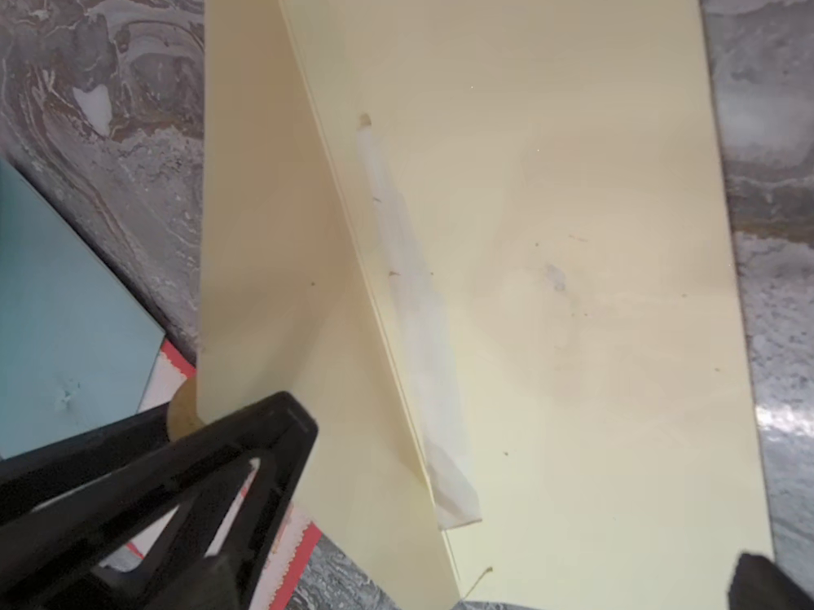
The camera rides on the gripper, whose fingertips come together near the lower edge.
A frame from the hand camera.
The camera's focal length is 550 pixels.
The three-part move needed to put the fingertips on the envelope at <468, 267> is 0.4 centimeters to the left, 1.6 centimeters up and 8.7 centimeters forward.
